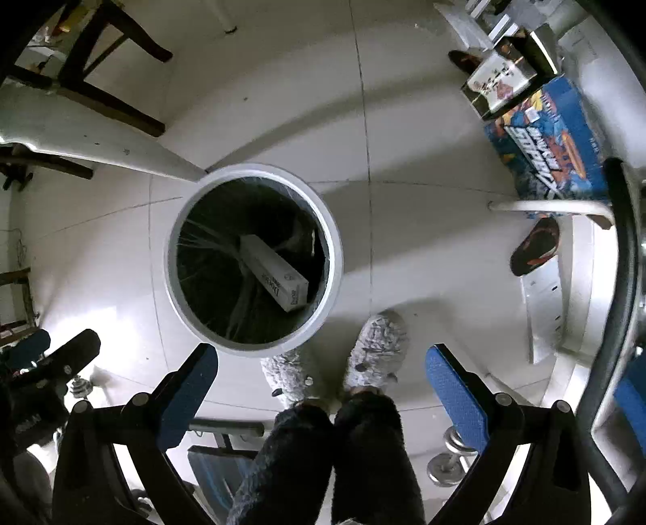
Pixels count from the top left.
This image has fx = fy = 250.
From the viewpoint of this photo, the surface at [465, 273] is 54.3 cm away.
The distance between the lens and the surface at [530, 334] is 54.6 cm.
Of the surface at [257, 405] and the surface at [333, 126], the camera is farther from the surface at [257, 405].
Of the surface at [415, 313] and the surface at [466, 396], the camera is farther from the surface at [415, 313].
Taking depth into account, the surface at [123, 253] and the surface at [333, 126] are 70.7 cm apart.
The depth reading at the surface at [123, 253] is 59.8 cm.
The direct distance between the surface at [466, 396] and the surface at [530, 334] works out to 76.7 cm.
